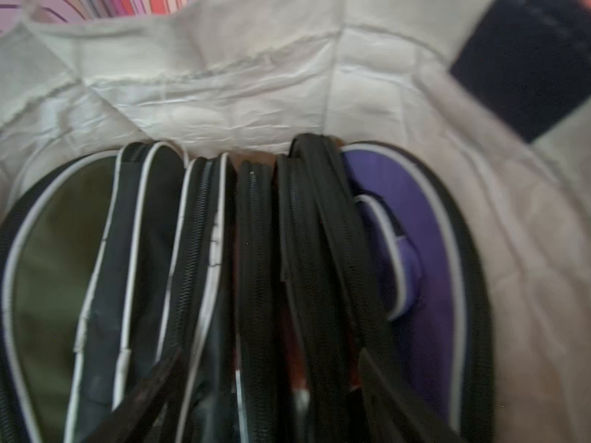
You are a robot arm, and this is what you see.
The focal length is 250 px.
What's the z-distance of pixel (x=142, y=27) from the camera? Tell me briefly.
In this image, the depth of pixel (x=142, y=27) is roughly 9.5 centimetres.
Quick one: depth of pixel (x=192, y=20)? Tell me briefly.
The estimated depth of pixel (x=192, y=20) from the camera is 9.7 centimetres.
I need to know: is pixel (x=171, y=77) over 30 centimetres from the camera?
no
Quick check: how far is pixel (x=366, y=40) from pixel (x=50, y=62)? Tell me briefly.
The 3D distance between pixel (x=366, y=40) and pixel (x=50, y=62) comes to 14.7 centimetres.
how much further is pixel (x=361, y=374) than pixel (x=144, y=415) from the cam
Tell me briefly.
Pixel (x=361, y=374) sits deeper in the scene than pixel (x=144, y=415), by 3.9 centimetres.
How far is pixel (x=50, y=62) from where the picture was taken? Tell me briefly.
In this image, the depth of pixel (x=50, y=62) is roughly 10.4 centimetres.
